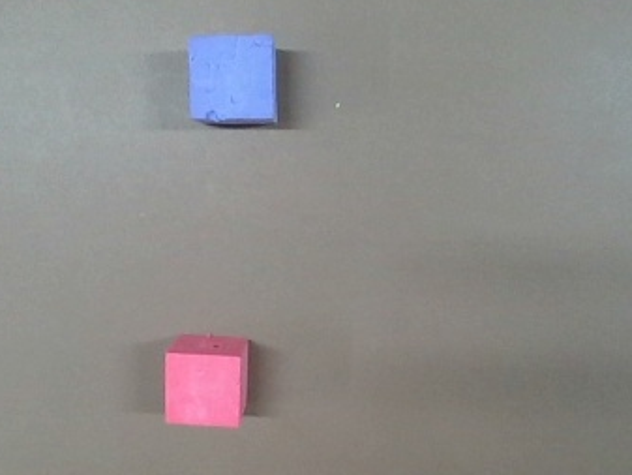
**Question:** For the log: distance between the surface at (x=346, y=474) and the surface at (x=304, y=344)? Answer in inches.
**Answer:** Around 4.9 inches.

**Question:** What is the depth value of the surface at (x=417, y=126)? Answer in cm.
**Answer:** That's 60.2 centimeters.

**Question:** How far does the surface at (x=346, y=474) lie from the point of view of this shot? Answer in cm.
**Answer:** Close to 62.9 centimeters.

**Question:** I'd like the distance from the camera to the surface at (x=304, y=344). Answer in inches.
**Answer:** Maybe 24.4 inches.

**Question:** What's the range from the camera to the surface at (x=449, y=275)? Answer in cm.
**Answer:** It's roughly 61.3 centimeters from the lens.

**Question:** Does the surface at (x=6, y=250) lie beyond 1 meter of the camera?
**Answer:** no

